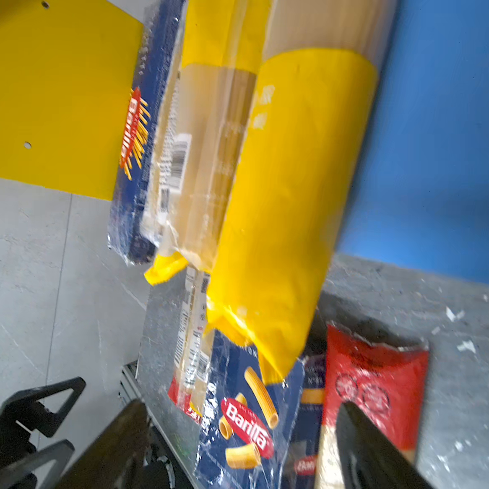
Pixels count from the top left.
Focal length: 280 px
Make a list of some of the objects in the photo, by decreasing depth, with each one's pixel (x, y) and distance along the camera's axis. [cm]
blue Barilla pasta box: [162, 33], 29.2 cm
yellow pasta bag: [222, 49], 19.0 cm
yellow pasta bag: [317, 79], 13.2 cm

